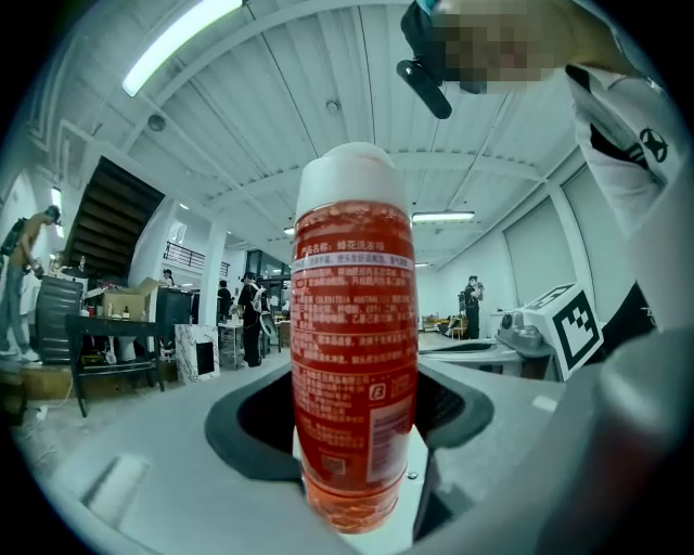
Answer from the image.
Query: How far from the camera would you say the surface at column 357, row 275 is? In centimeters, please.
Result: 6 cm
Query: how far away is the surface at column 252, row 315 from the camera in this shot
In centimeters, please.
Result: 241 cm
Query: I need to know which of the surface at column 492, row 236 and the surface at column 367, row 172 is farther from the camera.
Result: the surface at column 492, row 236
